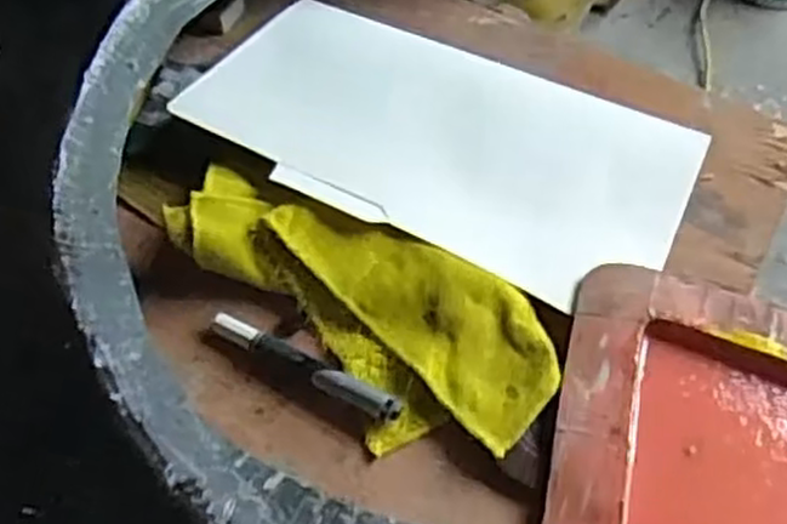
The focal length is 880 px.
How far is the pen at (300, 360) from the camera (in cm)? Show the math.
Edge pixels: (213, 318), (397, 416)
Physical size across the view ≈ 12.9 cm
Size in the image = √((397 − 213)² + (416 − 318)²) = 208 px
Depth = focal length × physical size / size in the image = 880 × 12.9 / 208 = 54.6 cm
